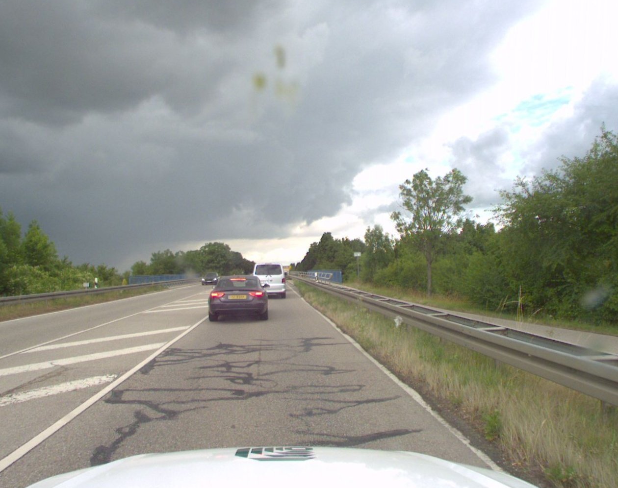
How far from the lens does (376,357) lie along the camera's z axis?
827cm

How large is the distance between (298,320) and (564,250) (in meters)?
7.37

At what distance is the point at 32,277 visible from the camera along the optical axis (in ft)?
88.7

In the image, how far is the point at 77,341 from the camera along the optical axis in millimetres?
10340

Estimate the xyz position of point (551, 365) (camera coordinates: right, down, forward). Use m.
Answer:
(2.20, 1.12, 4.55)

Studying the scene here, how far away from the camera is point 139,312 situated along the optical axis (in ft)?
58.7

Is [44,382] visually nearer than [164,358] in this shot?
Yes

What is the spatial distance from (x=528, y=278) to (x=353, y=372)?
33.7ft

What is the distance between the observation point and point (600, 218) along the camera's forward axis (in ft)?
40.7

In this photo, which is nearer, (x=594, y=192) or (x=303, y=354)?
(x=303, y=354)

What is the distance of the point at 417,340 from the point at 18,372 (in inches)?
254

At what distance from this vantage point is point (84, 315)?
1716cm

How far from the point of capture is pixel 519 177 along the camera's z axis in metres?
13.0

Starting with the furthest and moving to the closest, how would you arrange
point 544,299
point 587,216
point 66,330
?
point 544,299 → point 587,216 → point 66,330

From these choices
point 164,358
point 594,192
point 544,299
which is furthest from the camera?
point 544,299

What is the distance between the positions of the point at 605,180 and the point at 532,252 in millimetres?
3476

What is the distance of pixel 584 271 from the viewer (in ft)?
51.2

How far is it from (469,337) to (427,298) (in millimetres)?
16064

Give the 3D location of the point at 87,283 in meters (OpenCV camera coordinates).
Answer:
(-12.61, 2.21, 25.81)

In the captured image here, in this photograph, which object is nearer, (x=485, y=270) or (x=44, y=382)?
(x=44, y=382)

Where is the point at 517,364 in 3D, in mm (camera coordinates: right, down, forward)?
(2116, 1242, 5064)

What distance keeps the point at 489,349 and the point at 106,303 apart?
74.7ft

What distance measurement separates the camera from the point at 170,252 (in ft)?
235
